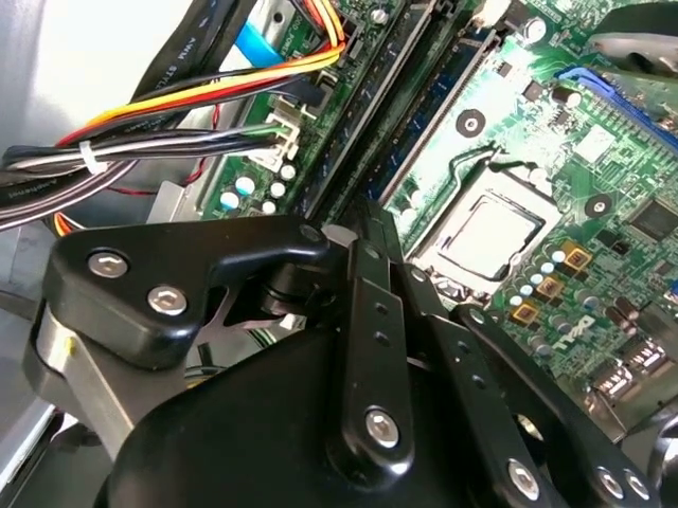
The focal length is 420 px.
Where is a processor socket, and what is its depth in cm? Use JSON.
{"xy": [500, 217], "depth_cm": 18.5}
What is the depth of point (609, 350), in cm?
23.5
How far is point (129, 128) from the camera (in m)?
0.12
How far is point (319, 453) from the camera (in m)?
0.06
